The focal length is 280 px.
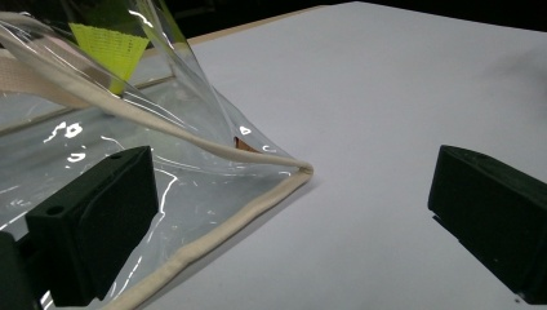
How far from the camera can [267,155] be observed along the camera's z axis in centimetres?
18.5

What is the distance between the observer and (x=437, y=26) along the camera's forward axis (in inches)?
19.53

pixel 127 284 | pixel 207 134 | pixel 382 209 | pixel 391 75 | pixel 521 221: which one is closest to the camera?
pixel 521 221

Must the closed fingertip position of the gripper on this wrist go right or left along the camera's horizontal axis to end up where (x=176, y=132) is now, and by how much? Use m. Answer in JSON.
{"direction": "left", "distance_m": 0.064}

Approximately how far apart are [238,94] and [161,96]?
0.272 feet

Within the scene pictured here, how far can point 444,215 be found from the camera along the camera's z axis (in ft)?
0.28

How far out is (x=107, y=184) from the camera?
6.9cm

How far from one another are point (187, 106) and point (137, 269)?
17.8 centimetres

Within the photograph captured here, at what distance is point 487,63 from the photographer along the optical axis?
0.37m

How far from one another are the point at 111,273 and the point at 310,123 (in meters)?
0.22

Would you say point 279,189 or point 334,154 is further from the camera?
point 334,154

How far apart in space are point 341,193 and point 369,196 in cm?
1.9

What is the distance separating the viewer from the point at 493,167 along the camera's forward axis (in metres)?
0.07

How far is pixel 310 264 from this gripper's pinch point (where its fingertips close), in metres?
0.07

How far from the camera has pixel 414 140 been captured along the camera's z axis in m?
0.24

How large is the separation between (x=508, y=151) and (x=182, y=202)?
261 millimetres

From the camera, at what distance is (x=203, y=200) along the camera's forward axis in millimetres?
190

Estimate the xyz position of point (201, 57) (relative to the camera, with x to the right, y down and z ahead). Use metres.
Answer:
(-0.102, -0.138, 0.396)

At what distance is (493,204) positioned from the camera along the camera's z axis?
0.07 meters

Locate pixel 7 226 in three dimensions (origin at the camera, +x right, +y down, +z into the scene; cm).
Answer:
(-17.2, 4.6, 18.0)

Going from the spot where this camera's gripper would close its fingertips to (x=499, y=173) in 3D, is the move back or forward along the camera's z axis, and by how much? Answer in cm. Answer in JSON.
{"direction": "back", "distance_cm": 4.0}

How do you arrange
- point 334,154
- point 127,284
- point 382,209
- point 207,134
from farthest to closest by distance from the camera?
1. point 207,134
2. point 334,154
3. point 382,209
4. point 127,284

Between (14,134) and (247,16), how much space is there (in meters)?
1.31

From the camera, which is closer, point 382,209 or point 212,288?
point 212,288

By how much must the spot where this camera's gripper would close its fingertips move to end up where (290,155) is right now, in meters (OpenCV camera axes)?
(0.004, -0.002, 0.117)

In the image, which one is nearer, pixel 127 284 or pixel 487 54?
pixel 127 284

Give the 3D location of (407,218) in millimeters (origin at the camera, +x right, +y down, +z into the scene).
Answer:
(85, 41, 179)
